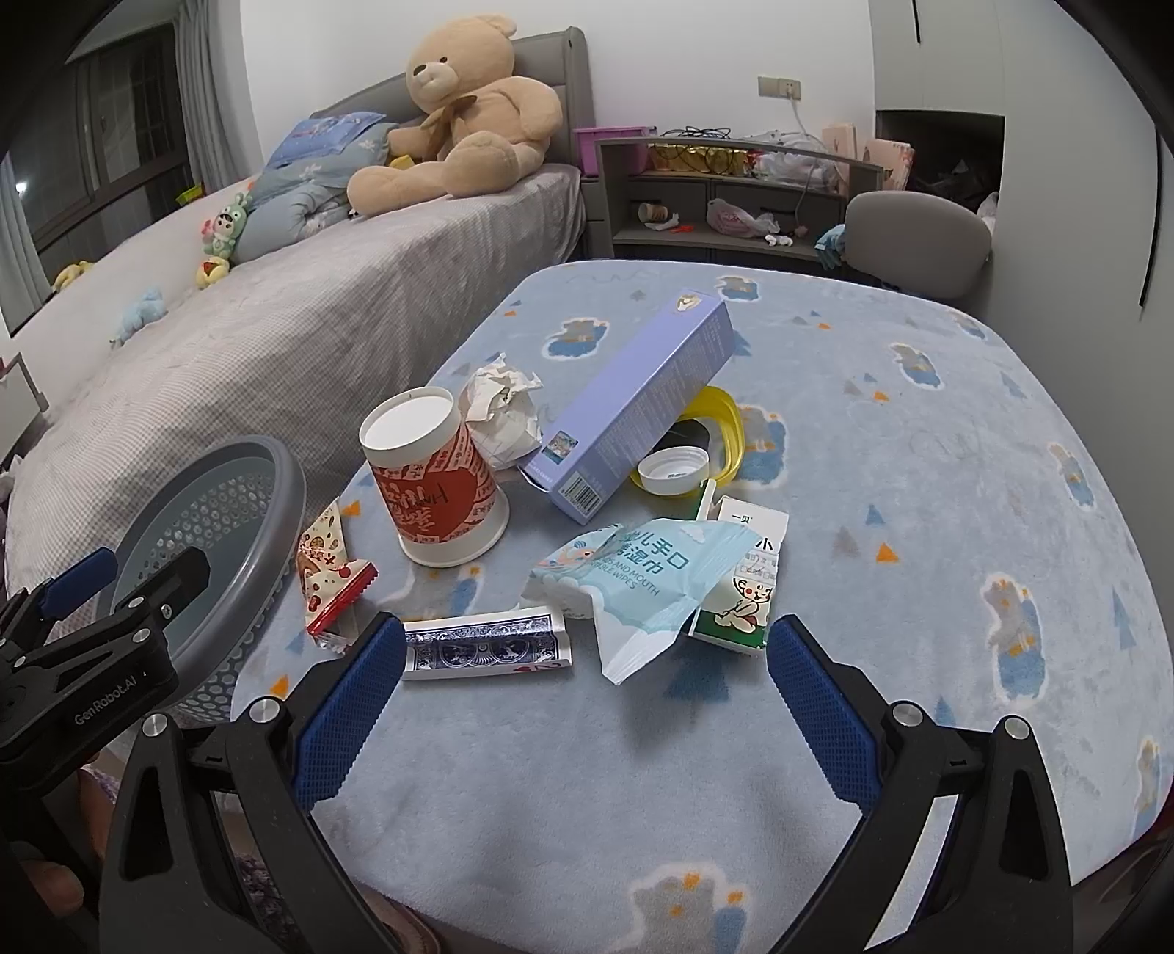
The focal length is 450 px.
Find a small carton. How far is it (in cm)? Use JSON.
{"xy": [617, 419], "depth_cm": 23.0}
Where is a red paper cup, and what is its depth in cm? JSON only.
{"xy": [450, 511], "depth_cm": 22.4}
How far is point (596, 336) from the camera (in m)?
0.416
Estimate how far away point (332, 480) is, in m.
0.570
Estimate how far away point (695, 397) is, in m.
0.267
